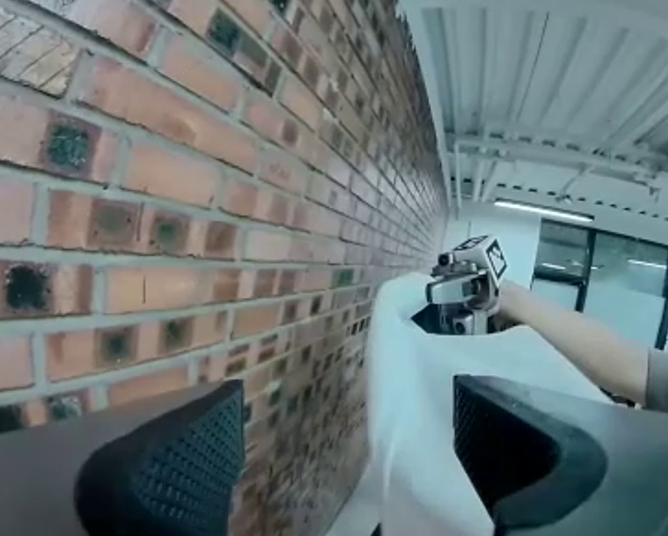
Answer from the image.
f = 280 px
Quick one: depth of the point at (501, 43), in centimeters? Approx. 111.1 cm.
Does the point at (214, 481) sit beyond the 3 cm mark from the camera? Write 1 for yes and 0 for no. 1
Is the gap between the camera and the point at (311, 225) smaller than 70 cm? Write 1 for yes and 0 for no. 1
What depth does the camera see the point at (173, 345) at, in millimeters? Approx. 308 mm.
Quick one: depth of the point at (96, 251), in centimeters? Approx. 20.8 cm.
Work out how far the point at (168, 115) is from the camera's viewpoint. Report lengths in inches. Approx. 9.2 in.
